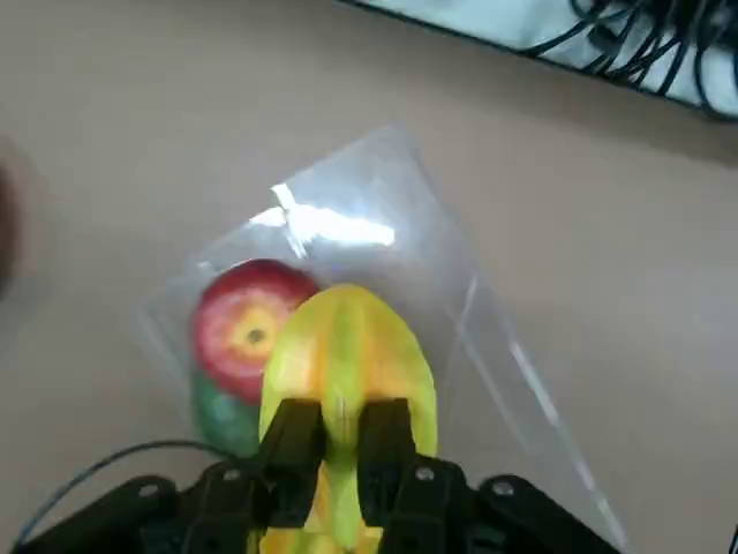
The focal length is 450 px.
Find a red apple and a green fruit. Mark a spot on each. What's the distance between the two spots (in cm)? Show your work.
Red apple: at (245, 308), depth ≈ 22.8 cm
Green fruit: at (226, 420), depth ≈ 30.8 cm
Offset across the image ≈ 9.0 cm
Depth offset = 30.8 − 22.8 = 8.0 cm
Total distance = √(offset across the image² + depth offset²) = √(9.0² + 8.0²) = 12.0 cm
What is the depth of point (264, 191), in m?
0.379
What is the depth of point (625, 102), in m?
0.386
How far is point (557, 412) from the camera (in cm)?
40.5
